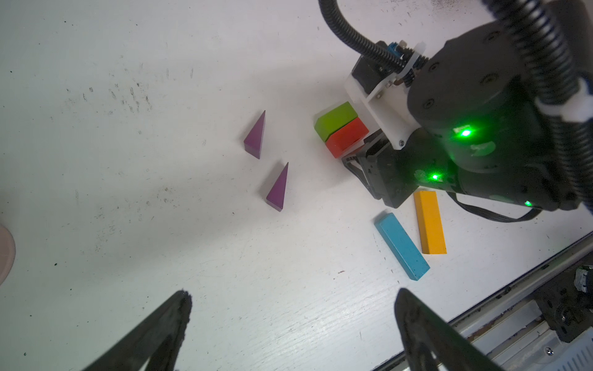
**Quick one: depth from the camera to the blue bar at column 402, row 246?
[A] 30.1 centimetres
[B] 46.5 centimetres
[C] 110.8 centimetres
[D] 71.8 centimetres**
A

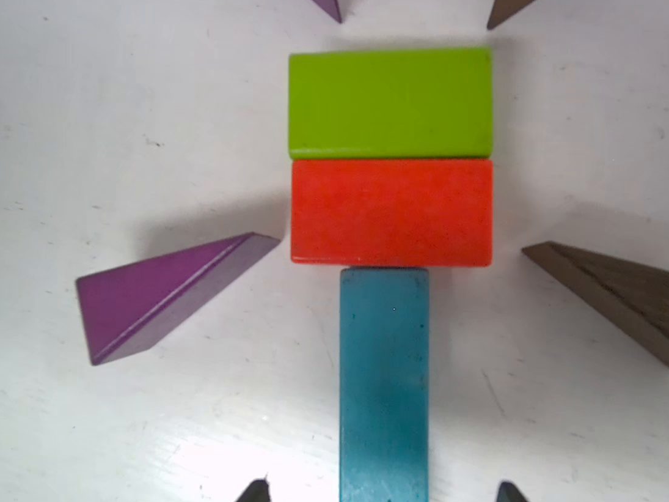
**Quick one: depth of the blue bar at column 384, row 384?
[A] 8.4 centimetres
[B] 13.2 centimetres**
B

